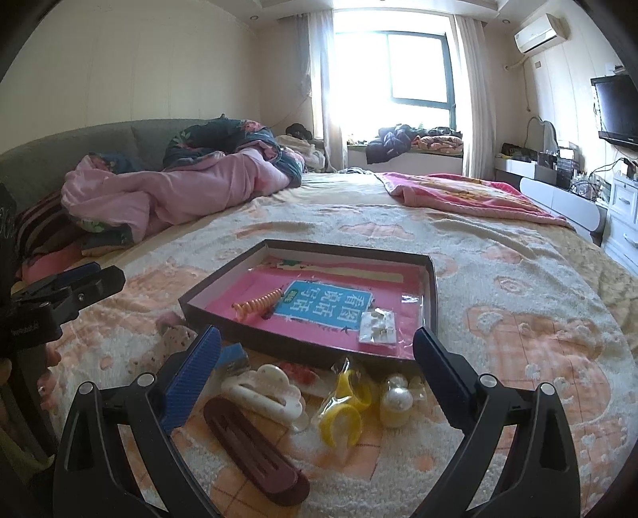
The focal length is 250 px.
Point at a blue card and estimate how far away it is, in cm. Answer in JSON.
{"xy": [324, 305], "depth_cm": 31.8}
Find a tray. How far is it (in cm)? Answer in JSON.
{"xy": [279, 339], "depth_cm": 22.4}
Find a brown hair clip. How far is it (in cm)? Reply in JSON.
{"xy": [255, 452], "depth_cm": 13.2}
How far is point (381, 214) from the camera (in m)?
0.68
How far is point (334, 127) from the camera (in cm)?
241.5
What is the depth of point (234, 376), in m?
0.19
